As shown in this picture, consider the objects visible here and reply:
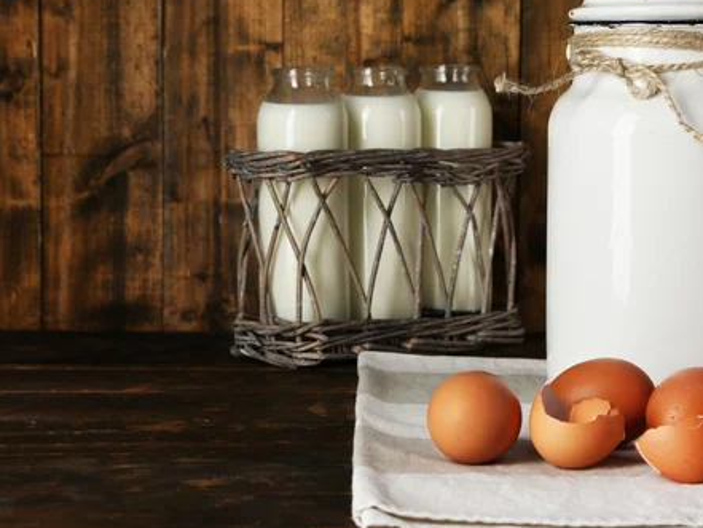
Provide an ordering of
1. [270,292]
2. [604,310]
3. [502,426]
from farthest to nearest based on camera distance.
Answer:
[270,292], [604,310], [502,426]

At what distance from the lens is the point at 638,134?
0.97m

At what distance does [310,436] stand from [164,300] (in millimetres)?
488

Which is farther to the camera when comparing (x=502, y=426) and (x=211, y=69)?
(x=211, y=69)

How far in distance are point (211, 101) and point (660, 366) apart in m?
0.64

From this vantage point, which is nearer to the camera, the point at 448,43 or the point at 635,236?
the point at 635,236

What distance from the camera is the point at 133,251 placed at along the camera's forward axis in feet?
4.71

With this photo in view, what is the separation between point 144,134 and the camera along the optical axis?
4.65 ft

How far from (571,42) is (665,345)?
266 millimetres

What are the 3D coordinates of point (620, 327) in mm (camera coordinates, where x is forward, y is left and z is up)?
(1003, -219, -52)

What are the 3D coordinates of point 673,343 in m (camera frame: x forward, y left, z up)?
(0.99, -0.26, -0.06)

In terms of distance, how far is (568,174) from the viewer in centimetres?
103

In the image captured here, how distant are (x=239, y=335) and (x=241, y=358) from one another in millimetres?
24

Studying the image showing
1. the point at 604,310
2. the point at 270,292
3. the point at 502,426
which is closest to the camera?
the point at 502,426

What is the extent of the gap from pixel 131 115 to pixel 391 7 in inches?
12.5

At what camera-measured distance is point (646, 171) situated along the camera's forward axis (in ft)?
3.21

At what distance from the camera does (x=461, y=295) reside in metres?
1.32

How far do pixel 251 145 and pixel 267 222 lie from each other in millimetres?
180

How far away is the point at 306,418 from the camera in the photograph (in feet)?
3.47

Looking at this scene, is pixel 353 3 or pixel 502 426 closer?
pixel 502 426

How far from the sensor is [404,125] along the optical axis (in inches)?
50.0

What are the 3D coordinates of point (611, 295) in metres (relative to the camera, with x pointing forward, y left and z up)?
(1.01, -0.21, -0.03)

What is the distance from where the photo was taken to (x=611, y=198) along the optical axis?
3.27ft
